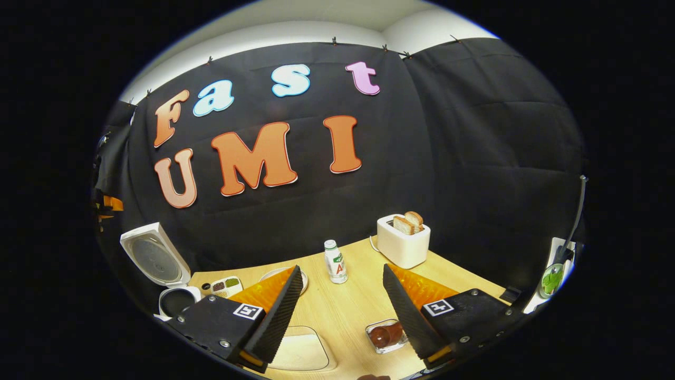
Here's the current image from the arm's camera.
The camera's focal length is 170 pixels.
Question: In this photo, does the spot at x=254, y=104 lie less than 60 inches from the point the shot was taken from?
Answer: yes

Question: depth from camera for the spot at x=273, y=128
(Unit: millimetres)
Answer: It's about 649 millimetres away.

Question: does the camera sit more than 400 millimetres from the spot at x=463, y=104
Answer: yes

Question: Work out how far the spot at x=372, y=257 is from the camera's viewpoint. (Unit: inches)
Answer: 25.9 inches.

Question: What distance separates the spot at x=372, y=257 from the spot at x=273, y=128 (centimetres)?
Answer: About 75.9 centimetres, straight-line.

